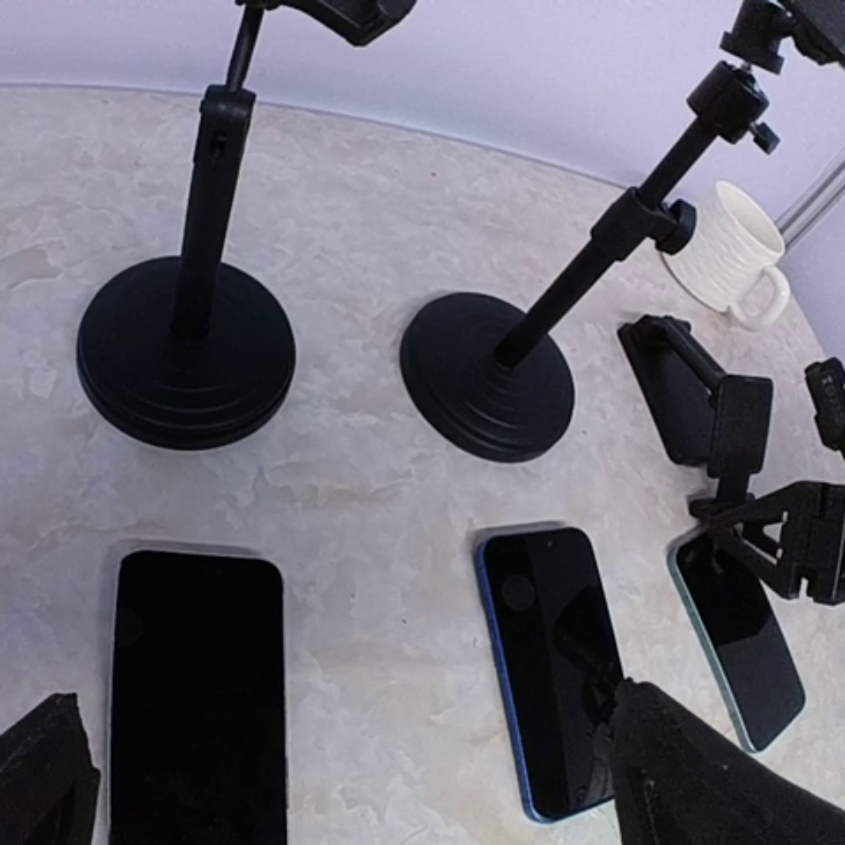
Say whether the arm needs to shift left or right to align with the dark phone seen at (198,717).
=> left
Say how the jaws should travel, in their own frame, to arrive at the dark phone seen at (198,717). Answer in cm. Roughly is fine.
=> left 6, down 11, forward 9
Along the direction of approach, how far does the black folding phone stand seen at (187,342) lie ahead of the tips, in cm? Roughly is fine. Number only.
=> 22
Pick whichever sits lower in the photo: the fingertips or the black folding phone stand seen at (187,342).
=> The fingertips
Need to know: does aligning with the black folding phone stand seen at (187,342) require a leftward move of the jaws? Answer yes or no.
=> Yes
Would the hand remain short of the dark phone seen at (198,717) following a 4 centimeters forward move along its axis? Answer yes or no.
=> Yes
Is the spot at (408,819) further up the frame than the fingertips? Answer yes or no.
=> No
